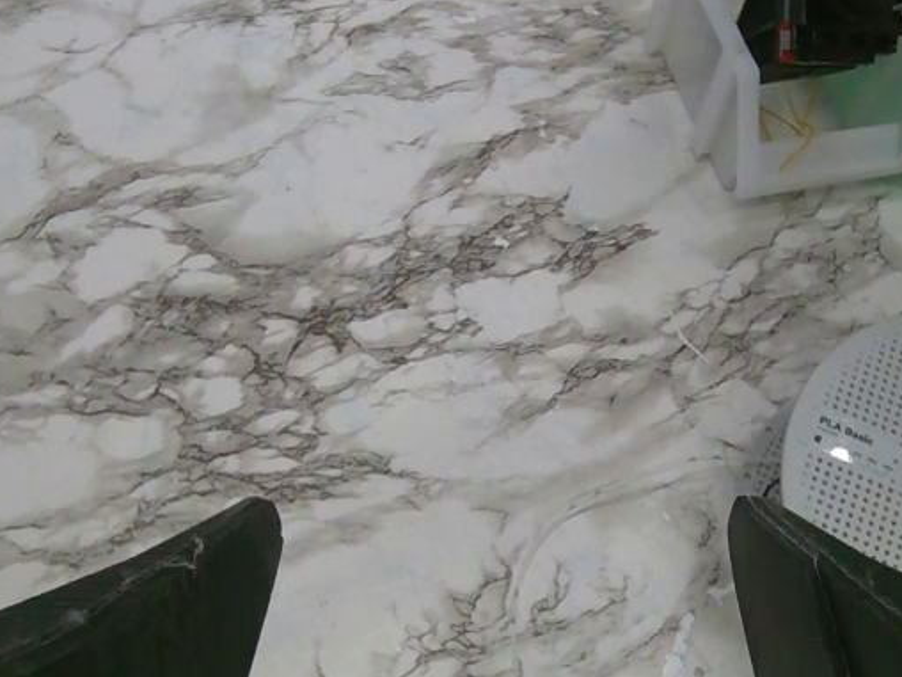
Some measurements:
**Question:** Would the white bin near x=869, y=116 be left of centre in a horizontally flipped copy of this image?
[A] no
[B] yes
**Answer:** B

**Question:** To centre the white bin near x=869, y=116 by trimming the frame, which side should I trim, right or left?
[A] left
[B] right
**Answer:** A

